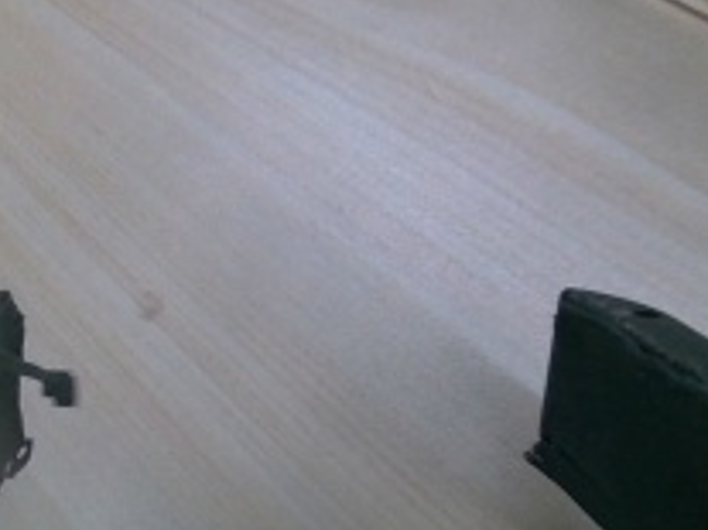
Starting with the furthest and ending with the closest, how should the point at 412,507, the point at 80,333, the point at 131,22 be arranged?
the point at 131,22
the point at 80,333
the point at 412,507

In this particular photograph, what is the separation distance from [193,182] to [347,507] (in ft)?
0.242

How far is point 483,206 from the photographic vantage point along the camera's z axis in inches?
5.75

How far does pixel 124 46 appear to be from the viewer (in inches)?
6.78

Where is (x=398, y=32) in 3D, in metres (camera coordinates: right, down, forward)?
(0.008, -0.048, 0.160)

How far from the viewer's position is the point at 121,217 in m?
0.158

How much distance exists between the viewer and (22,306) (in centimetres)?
15.6

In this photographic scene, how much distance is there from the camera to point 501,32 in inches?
6.16

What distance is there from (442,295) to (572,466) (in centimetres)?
5.0

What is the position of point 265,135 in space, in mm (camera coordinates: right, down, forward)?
(-19, -28, 159)

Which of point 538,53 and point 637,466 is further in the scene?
point 538,53

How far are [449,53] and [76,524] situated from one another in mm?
121

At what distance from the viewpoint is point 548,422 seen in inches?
4.03

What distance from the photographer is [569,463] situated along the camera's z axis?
99mm

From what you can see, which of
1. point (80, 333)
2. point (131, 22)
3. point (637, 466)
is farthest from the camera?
point (131, 22)

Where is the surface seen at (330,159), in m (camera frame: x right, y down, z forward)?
(-0.005, -0.022, 0.154)

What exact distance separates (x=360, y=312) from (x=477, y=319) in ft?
0.069

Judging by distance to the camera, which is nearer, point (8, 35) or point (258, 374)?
point (258, 374)

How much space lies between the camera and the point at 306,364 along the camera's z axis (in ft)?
0.467

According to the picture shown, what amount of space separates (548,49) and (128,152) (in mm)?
89

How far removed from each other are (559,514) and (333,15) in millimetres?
109

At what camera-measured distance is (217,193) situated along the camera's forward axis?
156mm

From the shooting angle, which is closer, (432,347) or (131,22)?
(432,347)
